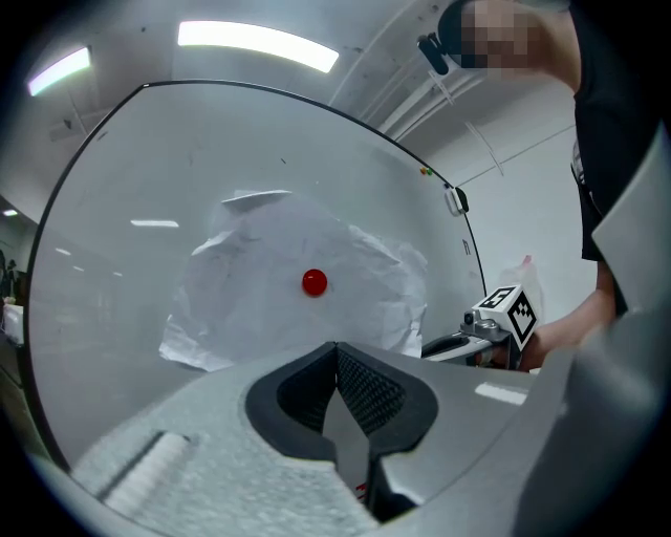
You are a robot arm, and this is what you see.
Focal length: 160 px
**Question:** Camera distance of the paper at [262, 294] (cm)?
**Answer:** about 15.1 cm

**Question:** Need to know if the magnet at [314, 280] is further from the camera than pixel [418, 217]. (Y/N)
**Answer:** N

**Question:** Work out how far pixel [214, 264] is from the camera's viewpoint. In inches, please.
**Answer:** about 5.3 in

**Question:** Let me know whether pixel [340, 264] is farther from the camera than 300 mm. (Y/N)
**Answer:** N

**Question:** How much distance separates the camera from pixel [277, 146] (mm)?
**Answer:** about 211 mm

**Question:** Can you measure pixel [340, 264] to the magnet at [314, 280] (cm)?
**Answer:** about 4.3 cm

